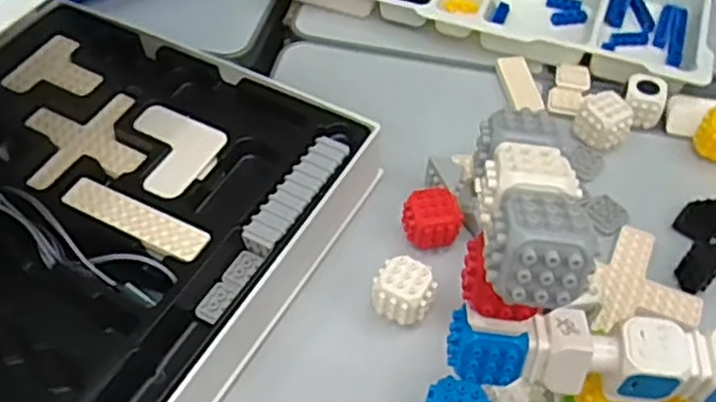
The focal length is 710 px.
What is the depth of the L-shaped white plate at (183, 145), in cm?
48.7
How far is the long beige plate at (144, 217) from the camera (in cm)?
45.6
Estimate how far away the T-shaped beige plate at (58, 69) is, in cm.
52.4
